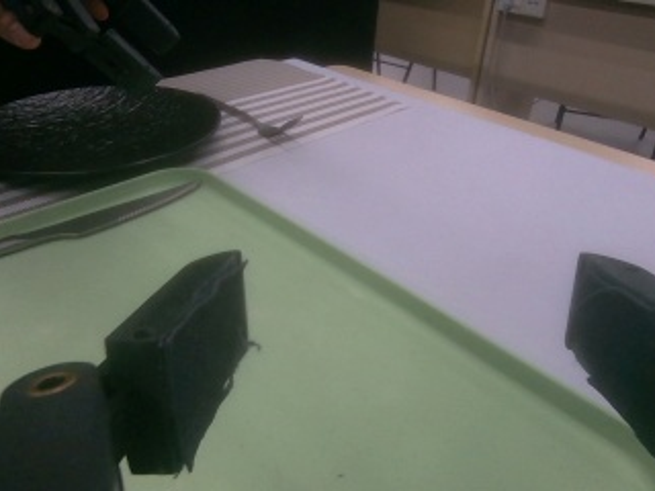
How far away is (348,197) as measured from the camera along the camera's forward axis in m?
0.353

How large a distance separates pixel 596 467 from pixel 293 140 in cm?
35.5

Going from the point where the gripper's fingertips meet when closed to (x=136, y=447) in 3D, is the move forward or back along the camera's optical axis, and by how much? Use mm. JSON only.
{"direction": "back", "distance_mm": 43}

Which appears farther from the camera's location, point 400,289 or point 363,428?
point 400,289

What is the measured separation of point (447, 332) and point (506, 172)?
0.220 meters

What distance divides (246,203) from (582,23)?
54.52 inches

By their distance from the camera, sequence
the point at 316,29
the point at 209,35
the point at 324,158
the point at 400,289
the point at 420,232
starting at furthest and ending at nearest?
1. the point at 316,29
2. the point at 209,35
3. the point at 324,158
4. the point at 420,232
5. the point at 400,289

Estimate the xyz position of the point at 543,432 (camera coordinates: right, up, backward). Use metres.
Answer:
(0.096, -0.083, -0.188)

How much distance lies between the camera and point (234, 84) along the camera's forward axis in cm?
55.6

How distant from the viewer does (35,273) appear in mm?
276

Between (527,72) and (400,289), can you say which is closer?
(400,289)

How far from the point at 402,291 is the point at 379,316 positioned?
19 mm

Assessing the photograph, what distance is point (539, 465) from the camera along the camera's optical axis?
0.177 meters

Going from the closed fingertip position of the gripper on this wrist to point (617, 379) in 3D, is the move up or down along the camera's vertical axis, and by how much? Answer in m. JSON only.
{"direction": "down", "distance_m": 0.018}

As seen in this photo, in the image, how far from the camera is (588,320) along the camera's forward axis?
8.2cm

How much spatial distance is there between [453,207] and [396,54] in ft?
4.956

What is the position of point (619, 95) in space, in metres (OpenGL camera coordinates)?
(0.897, 0.463, -1.288)

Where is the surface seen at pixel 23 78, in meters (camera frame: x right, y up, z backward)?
(-0.373, 0.206, -0.580)

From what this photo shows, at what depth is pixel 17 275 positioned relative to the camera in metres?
0.275

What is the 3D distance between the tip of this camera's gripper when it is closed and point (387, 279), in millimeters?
149

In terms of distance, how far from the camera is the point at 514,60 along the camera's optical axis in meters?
1.421

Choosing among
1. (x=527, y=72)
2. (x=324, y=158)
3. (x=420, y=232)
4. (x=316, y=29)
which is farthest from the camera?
(x=527, y=72)

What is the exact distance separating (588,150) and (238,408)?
0.439 m

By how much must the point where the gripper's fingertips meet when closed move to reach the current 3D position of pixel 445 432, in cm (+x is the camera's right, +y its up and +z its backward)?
(3.3, -7.6, -8.0)

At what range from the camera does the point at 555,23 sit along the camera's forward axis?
4.261ft

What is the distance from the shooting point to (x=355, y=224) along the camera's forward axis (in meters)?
0.323

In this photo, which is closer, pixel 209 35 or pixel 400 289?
pixel 400 289
